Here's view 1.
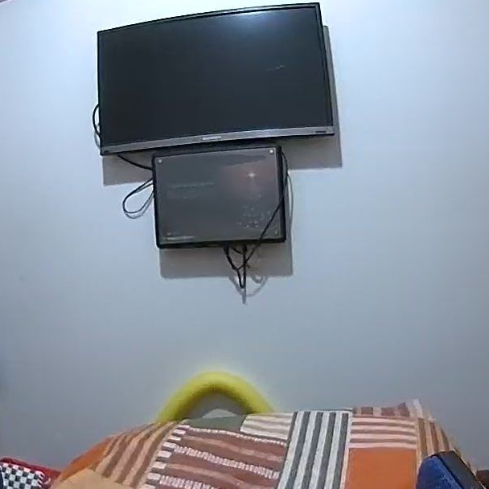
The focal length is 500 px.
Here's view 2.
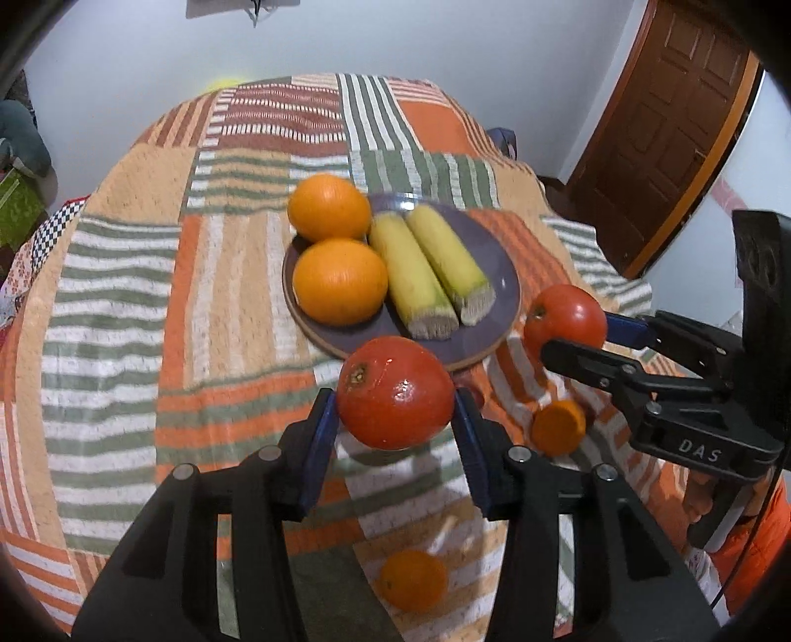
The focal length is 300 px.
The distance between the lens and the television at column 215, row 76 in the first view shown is 4.5ft.
